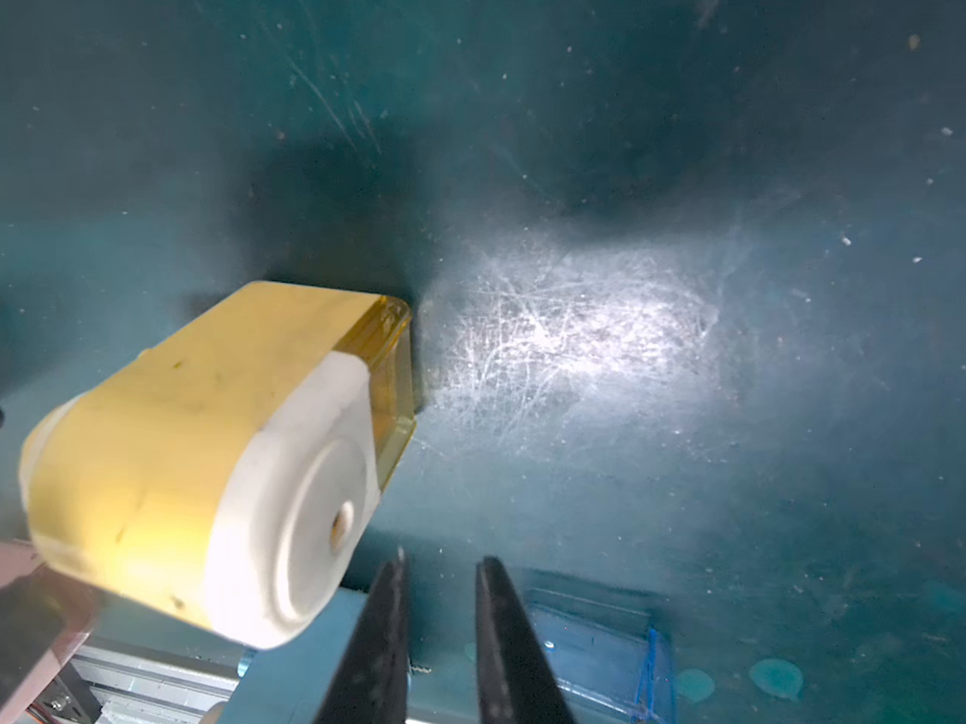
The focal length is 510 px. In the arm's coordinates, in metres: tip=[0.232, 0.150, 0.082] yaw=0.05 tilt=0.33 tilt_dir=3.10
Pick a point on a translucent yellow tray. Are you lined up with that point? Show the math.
Translucent yellow tray: at (393, 378)
Going straight down, the gripper lands at: (502, 380)
Gap right in the picture ≈ -0.028 m
Gap up in the picture ≈ 0.008 m
Picture right, in the arm's axes = (cos(yaw), sin(yaw)) = (cos(0.05), sin(0.05)) = (0.999, 0.050)
Picture up, in the arm's axes = (-sin(yaw), cos(yaw)) = (-0.050, 0.999)
Move = gap right · picture right + gap up · picture up = -0.028 · (0.999, 0.050) + 0.008 · (-0.050, 0.999) = (-0.028, 0.007) m
Goal = tip + move = (0.232, 0.150) + (-0.028, 0.007) = (0.204, 0.157) m
Distance to move = √((-0.028)² + 0.007²) = 0.029 m
Lined up (within 0.02 m)? 0.029 ≥ 0.02, so no
